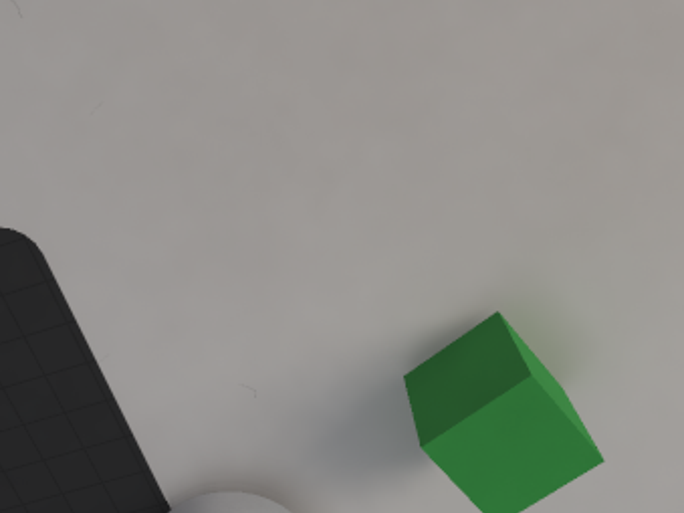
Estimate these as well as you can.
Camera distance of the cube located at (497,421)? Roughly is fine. Depth: 0.18 metres.
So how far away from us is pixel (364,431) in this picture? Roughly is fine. Close to 0.21 metres.
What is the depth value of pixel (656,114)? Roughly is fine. The camera is 0.18 metres from pixel (656,114).
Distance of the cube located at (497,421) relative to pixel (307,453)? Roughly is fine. About 0.06 metres apart.
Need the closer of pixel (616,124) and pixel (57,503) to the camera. Pixel (616,124) is closer to the camera.
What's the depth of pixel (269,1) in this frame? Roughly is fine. It's 0.16 metres away.
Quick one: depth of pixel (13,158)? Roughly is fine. 0.18 metres.
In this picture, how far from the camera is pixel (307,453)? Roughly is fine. Around 0.21 metres.
